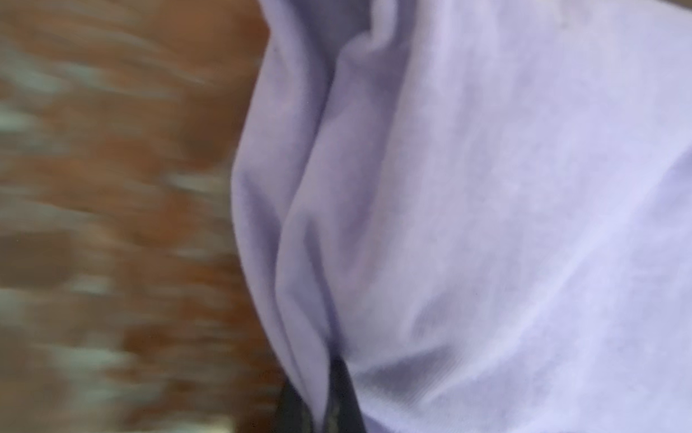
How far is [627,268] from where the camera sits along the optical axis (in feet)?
0.30

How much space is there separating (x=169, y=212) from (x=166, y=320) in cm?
2.5

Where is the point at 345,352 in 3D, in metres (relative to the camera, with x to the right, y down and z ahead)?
(-0.001, 0.028, 0.088)

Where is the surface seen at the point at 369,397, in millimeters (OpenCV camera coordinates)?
(5, 38, 93)

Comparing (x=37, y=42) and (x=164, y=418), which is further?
(x=164, y=418)

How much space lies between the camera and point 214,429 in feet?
0.33

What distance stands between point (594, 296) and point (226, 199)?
3.44 inches

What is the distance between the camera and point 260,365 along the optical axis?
101mm

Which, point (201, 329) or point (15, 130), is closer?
point (15, 130)

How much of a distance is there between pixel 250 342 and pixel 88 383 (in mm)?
37

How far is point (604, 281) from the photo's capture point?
9.1cm

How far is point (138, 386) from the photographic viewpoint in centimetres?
9.2

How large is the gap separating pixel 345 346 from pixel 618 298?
6.4cm

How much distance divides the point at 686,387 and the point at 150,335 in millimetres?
134

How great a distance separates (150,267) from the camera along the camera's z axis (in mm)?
88

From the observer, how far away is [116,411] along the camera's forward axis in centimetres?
9.1

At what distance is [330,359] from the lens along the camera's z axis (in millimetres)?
88

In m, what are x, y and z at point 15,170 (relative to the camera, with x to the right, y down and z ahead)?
(-0.071, -0.009, 0.075)

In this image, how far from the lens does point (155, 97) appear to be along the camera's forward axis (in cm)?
8.1
